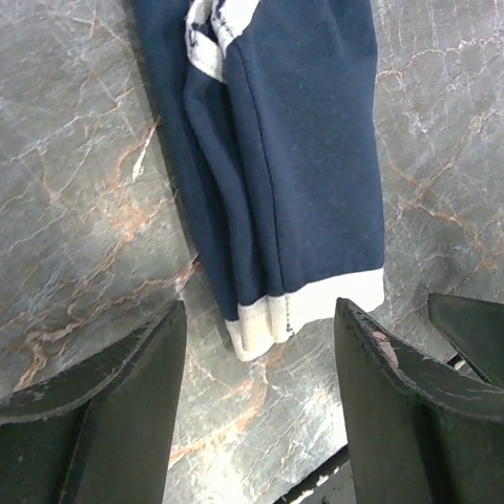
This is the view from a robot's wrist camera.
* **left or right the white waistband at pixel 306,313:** right
